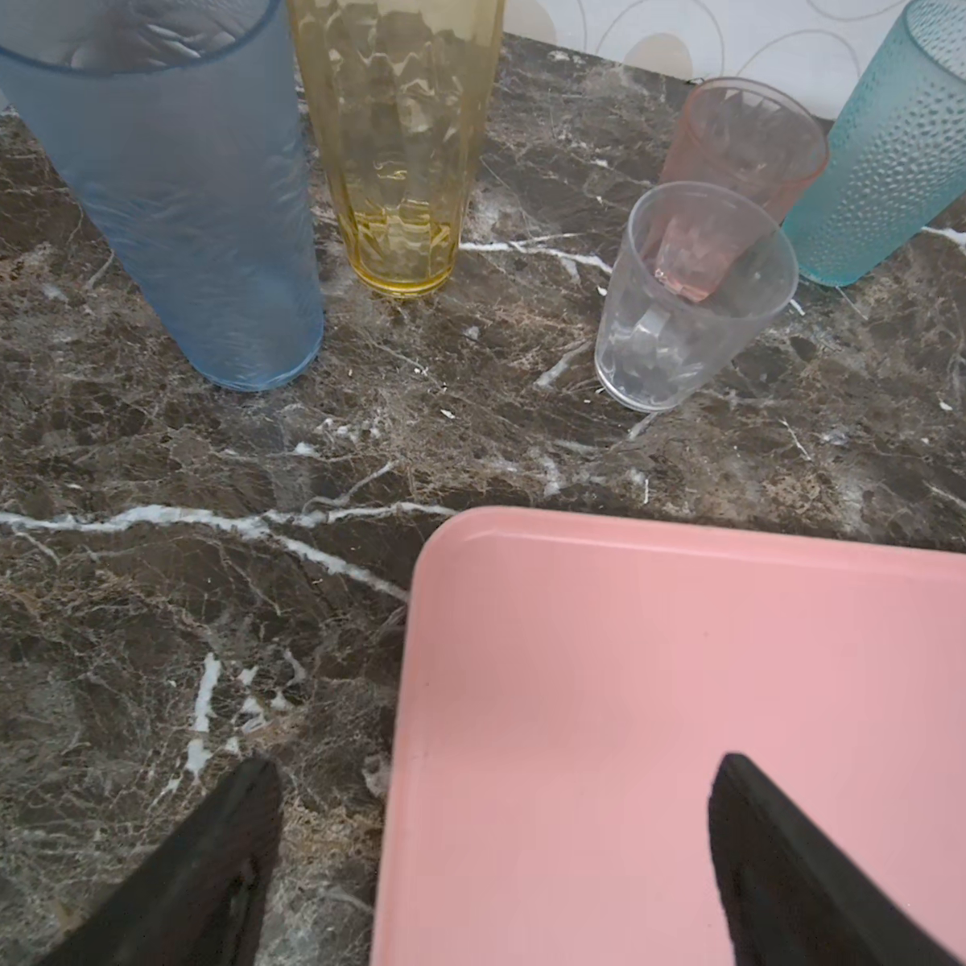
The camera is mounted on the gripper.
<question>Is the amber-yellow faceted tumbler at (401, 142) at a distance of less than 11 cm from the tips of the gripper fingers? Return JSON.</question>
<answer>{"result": false}</answer>
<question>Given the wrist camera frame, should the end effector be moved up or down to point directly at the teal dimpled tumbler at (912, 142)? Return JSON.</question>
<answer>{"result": "up"}</answer>
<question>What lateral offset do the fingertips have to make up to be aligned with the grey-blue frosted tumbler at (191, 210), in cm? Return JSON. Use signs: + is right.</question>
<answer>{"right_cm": -9}</answer>
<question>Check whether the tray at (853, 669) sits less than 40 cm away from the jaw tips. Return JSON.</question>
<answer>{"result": true}</answer>
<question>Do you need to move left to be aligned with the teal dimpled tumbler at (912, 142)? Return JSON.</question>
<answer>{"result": false}</answer>
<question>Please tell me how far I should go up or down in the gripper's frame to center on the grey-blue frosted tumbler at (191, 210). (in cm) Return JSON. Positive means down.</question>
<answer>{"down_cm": -8}</answer>
